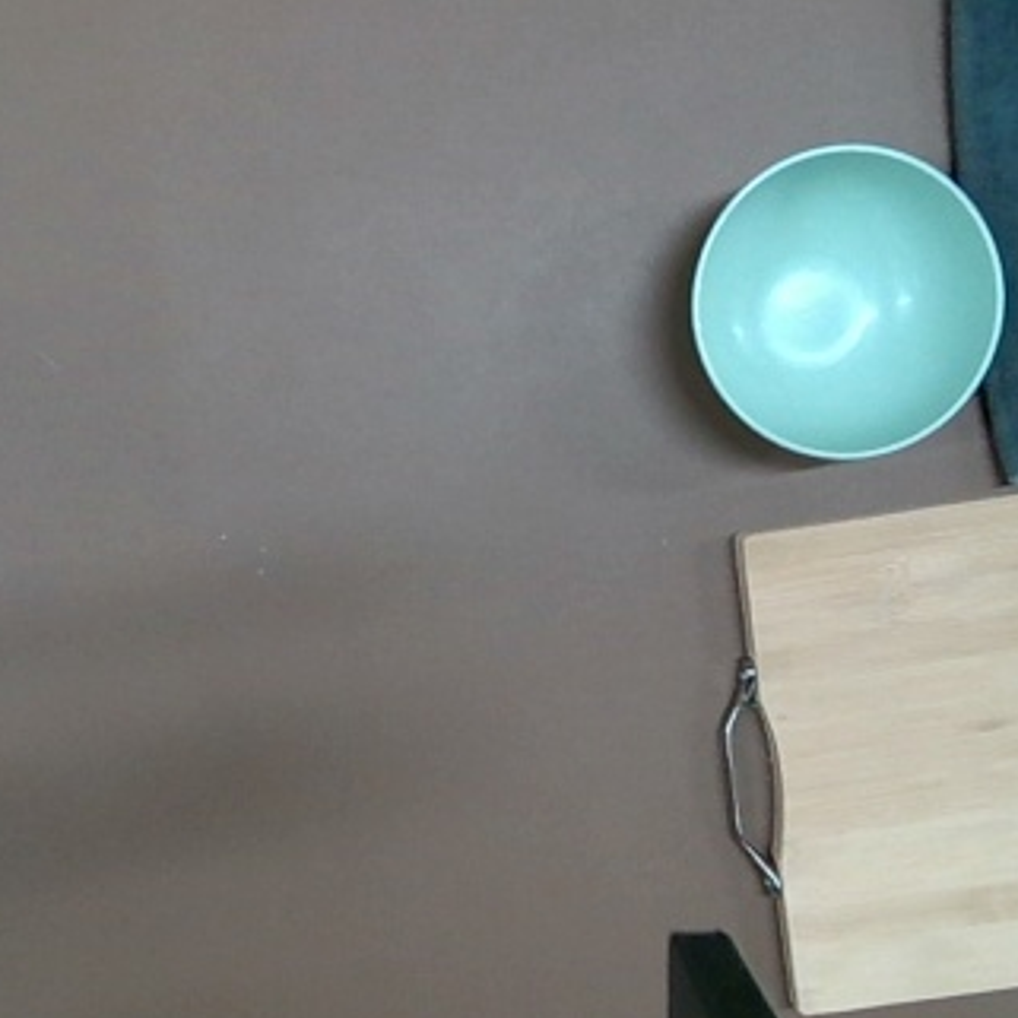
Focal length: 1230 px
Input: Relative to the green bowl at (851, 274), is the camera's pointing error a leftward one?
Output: Yes.
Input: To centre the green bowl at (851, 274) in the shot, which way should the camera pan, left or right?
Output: Right.
